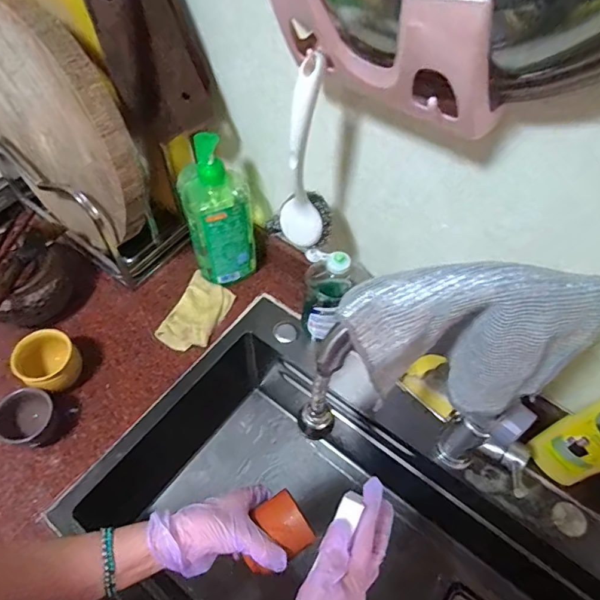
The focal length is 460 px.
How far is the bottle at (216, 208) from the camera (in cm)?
66.7
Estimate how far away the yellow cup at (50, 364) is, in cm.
65.5
